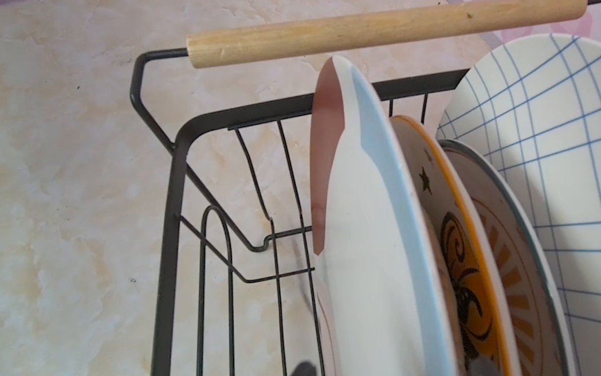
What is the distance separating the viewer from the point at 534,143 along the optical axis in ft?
0.641

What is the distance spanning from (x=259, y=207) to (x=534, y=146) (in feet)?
0.876

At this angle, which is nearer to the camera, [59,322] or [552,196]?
[552,196]

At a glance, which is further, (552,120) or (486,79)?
(486,79)

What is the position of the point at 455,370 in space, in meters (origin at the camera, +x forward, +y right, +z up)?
(0.084, 0.035, -0.039)

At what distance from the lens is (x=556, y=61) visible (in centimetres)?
16.9

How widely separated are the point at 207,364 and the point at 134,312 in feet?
0.250

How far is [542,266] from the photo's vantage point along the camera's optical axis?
141 mm

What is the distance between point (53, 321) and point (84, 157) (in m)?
0.155

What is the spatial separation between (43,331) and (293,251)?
0.661ft

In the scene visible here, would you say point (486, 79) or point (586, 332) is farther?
point (486, 79)

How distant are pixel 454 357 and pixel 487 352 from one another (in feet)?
0.205

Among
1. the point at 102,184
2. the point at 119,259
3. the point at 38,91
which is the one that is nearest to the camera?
the point at 119,259

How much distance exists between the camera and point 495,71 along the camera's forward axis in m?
0.217

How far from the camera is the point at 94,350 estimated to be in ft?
1.176

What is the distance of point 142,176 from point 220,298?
15.2cm

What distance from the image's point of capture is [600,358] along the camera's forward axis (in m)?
0.164

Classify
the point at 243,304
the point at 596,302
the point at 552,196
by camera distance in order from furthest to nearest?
1. the point at 243,304
2. the point at 552,196
3. the point at 596,302

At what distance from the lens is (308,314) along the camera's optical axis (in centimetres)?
34.4

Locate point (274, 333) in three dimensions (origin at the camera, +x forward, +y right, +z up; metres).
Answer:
(0.342, -0.017, -0.112)

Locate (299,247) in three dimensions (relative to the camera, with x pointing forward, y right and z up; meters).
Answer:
(0.373, 0.003, -0.052)

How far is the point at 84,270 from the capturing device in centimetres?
39.4

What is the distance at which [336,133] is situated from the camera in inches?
7.48
